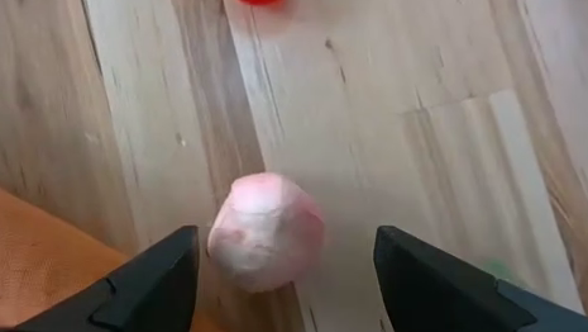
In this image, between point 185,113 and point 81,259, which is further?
point 185,113

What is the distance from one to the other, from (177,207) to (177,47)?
0.172 feet

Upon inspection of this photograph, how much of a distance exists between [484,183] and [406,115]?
34 mm

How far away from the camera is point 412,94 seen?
0.459 ft

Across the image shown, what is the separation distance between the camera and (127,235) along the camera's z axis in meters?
0.123

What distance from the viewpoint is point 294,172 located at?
132 mm

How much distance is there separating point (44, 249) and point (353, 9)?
0.118 meters

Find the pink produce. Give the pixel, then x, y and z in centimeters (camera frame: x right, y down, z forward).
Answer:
[267, 232], at (-0.7, 1.7, 10.7)

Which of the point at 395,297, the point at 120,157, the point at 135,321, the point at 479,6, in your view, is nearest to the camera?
the point at 135,321

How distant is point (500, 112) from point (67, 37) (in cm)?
14.5

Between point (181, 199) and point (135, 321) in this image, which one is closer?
point (135, 321)

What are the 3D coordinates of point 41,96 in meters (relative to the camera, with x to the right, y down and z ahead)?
(-0.082, -0.022, 0.126)

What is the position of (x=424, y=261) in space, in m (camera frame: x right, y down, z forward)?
(0.026, 0.019, 0.084)

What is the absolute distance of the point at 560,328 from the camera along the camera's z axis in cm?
6.1

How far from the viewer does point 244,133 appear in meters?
0.132

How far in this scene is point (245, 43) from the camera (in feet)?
0.445

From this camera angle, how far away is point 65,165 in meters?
0.124

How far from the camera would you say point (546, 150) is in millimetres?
143
